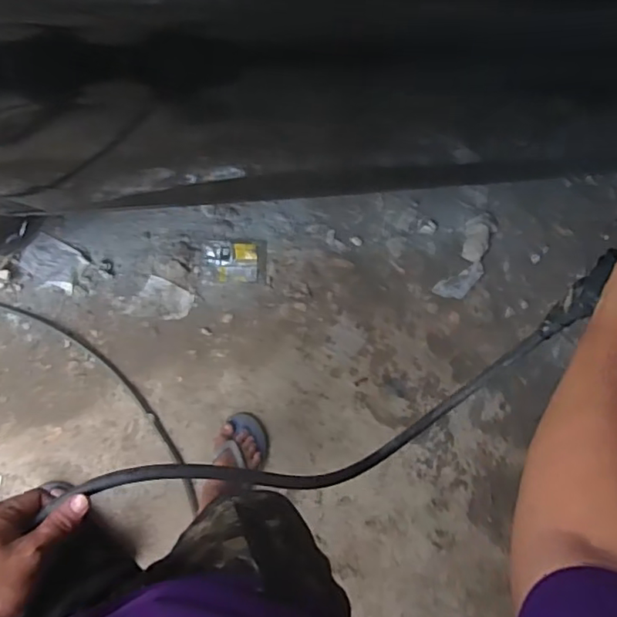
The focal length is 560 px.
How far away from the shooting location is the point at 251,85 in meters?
1.45

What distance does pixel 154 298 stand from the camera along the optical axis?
56.66 inches

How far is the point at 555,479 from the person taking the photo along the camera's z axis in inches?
17.48

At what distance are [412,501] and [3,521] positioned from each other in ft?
3.85

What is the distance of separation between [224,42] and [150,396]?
35.52 inches

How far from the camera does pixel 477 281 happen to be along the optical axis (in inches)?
60.96

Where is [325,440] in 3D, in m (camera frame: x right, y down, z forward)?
(0.043, 0.345, 1.465)

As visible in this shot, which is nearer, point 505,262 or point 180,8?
point 180,8

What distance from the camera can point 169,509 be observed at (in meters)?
1.38

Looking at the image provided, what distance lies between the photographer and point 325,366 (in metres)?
1.47

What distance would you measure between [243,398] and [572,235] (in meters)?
1.05

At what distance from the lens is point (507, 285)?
5.061ft

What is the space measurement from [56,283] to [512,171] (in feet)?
4.06

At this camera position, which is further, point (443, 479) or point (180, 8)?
point (443, 479)

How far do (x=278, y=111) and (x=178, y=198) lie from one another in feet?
1.15

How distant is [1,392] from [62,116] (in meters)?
0.70

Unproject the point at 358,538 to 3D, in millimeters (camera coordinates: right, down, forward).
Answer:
(128, 592, 1446)

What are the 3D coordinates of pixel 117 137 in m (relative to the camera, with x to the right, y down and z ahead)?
(-0.492, -0.441, 1.451)

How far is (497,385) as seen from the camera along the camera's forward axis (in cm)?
149.6

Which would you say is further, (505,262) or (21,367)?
(505,262)

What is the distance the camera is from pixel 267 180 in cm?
152.5
